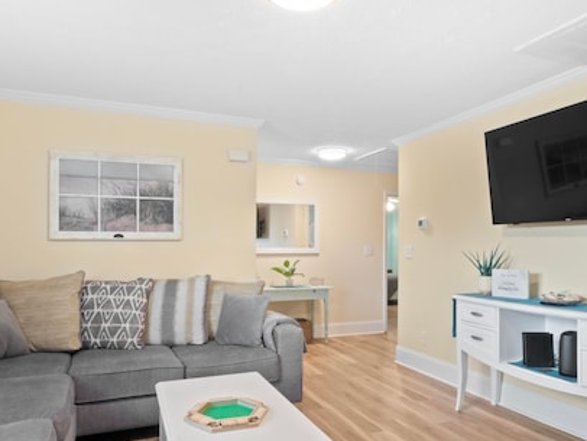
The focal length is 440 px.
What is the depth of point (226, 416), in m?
1.797
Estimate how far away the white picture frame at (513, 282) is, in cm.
302.9
